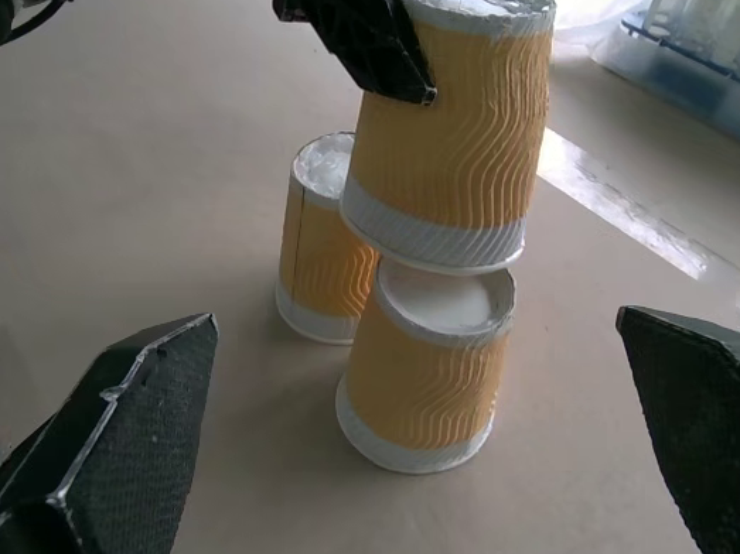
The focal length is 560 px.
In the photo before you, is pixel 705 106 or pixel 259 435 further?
pixel 705 106

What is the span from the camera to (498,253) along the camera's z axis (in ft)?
0.63

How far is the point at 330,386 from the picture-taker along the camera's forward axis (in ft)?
0.87

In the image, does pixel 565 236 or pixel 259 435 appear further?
pixel 565 236

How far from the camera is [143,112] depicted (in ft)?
1.35

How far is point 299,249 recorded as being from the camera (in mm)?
254

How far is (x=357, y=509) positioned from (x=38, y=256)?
222 millimetres

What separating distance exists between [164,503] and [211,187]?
12.07 inches

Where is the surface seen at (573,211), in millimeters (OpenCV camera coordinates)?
(137, -44, 373)

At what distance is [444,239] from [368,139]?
0.140ft

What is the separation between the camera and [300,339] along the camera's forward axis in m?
0.28

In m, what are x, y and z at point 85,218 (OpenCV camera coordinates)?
(-0.170, -0.035, 0.329)

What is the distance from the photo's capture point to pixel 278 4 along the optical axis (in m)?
0.21

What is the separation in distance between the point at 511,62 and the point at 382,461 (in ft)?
0.54

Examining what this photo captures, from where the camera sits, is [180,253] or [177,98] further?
[177,98]

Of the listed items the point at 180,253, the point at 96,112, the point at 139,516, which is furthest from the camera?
the point at 96,112

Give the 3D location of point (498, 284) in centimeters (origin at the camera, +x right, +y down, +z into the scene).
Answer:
(4.8, 0.3, 20.8)

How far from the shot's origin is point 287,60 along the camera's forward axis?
1.587ft

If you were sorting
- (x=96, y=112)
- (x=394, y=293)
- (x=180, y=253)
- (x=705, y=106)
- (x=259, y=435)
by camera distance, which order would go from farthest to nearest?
(x=705, y=106) > (x=96, y=112) > (x=180, y=253) > (x=259, y=435) > (x=394, y=293)

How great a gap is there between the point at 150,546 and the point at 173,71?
457 mm

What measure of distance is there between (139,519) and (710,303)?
0.34 m

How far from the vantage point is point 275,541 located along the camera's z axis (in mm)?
213

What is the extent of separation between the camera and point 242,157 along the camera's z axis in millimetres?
383
